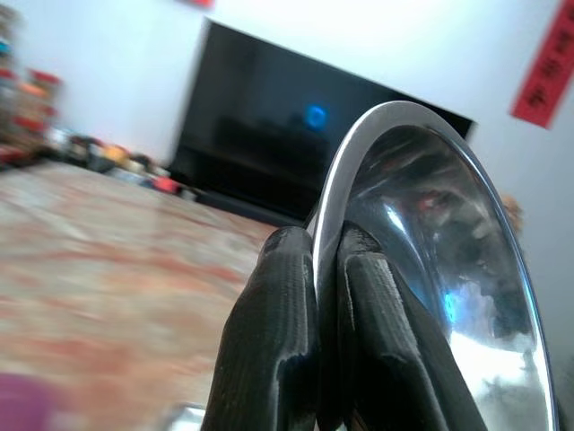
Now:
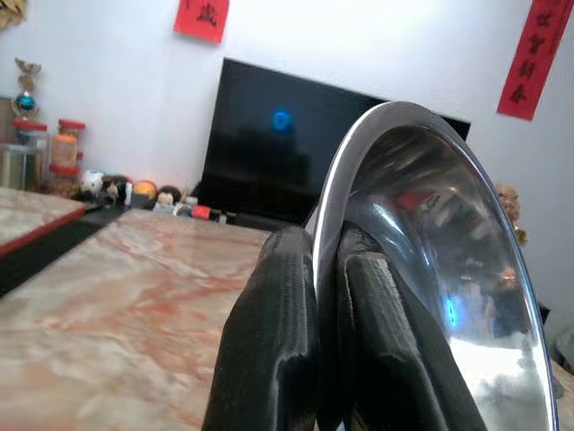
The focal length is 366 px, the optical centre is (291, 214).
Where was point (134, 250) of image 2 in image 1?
[19, 200]
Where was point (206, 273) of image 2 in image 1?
[89, 235]
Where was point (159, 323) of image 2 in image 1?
out of view
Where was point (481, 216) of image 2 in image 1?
moved
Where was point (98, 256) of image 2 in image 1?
out of view
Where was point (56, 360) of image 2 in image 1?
out of view
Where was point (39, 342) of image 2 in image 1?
out of view
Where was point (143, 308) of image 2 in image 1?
out of view
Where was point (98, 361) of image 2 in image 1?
out of view
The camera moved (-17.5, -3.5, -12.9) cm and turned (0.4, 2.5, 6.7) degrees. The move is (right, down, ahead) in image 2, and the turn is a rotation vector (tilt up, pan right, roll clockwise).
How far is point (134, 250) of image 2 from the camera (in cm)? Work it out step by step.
In image 1: (19, 200)
Lens distortion: small
Without the rotation = (19, 200) rotated by (-0.4, -2.5, -6.7) degrees = (-6, 236)
Disparity in x = -6 − 134 = -140 px
Pixels from centre = -6 − 291 = -297 px
Depth = (focal length × move right − pixels from centre × move ahead) / disparity = (366 × (-17.5) − (-297) × (-12.9)) / (-140) = (-6405 − 3831.3) / (-140) = -10236.3 / (-140) = 73.1 cm
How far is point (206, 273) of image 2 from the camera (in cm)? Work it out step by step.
In image 1: (89, 235)
Lens distortion: small
Without the rotation = (89, 235) rotated by (-0.4, -2.5, -6.7) degrees = (72, 263)
Disparity in x = 72 − 206 = -134 px
Pixels from centre = 72 − 291 = -219 px
Depth = (focal length × move right − pixels from centre × move ahead) / disparity = (366 × (-17.5) − (-219) × (-12.9)) / (-134) = (-6405 − 2825.1) / (-134) = -9230.1 / (-134) = 68.9 cm
